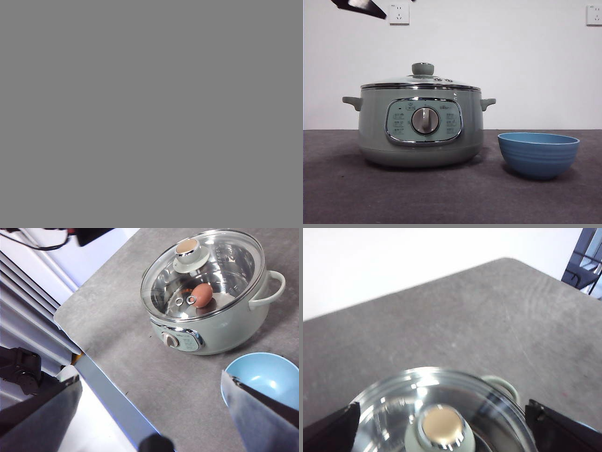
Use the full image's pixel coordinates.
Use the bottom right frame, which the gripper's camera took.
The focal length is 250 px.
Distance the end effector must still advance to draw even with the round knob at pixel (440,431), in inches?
Approx. 3.2 in

